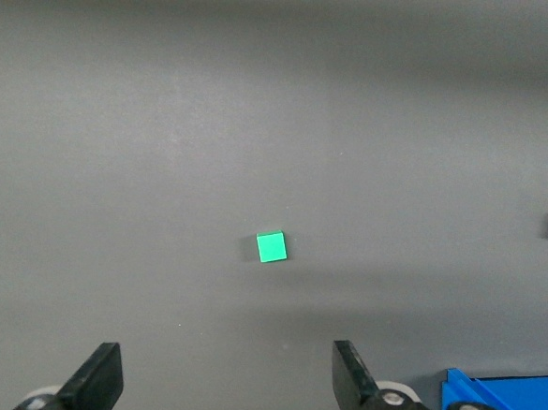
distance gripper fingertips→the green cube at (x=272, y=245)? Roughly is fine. About 34 centimetres.
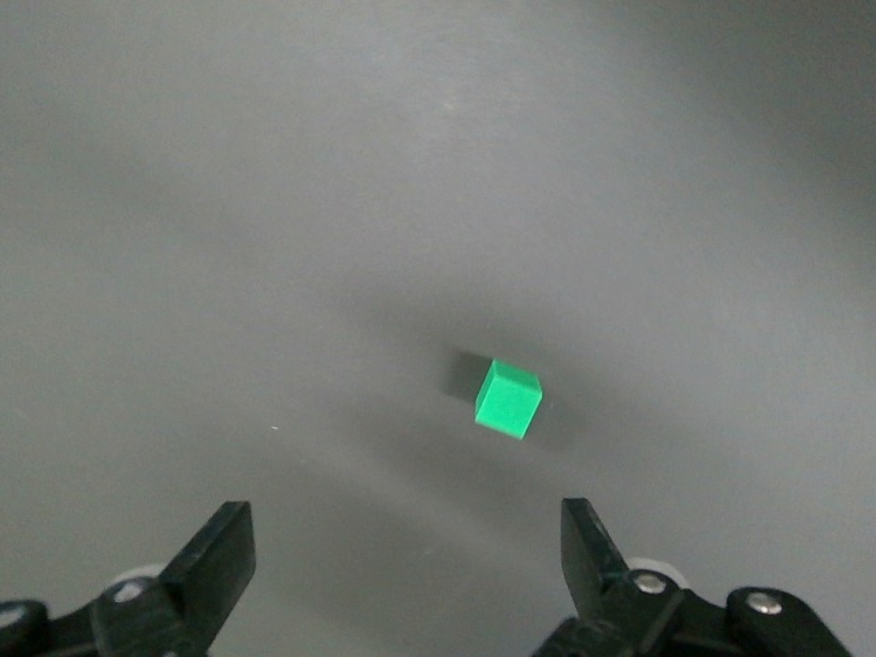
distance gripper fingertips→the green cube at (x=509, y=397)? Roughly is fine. About 20 centimetres.
